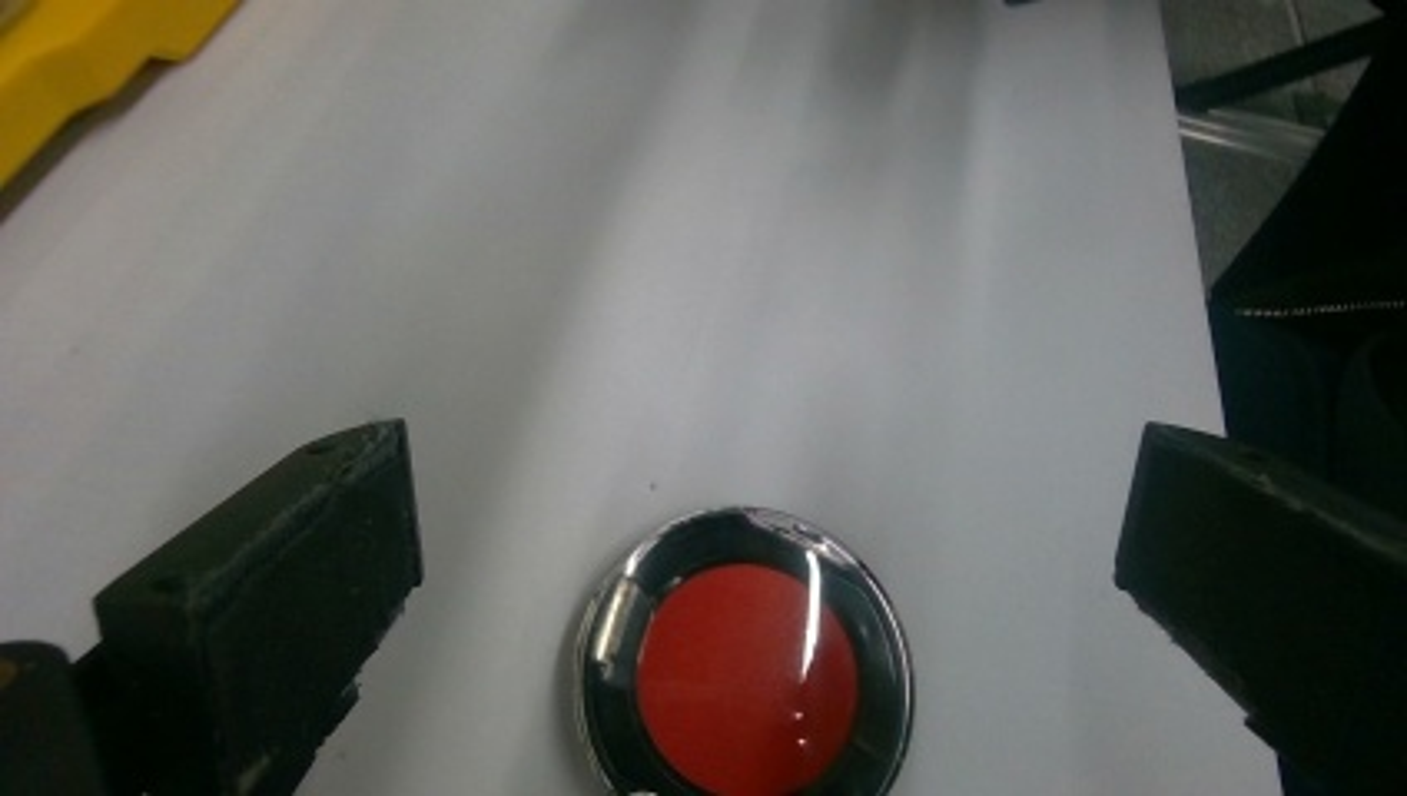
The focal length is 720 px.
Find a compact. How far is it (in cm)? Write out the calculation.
Pixel: (744, 655)
Edge pixels: (579, 651), (907, 651)
Size in pixels = 907 - 579 = 328 px
Physical size ≈ 6.1 cm
Depth = focal length * physical size / size in pixels = 720 * 6.1 / 328 = 13.4 cm
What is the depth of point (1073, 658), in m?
0.145
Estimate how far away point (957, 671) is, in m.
0.142
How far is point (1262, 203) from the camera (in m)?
1.120
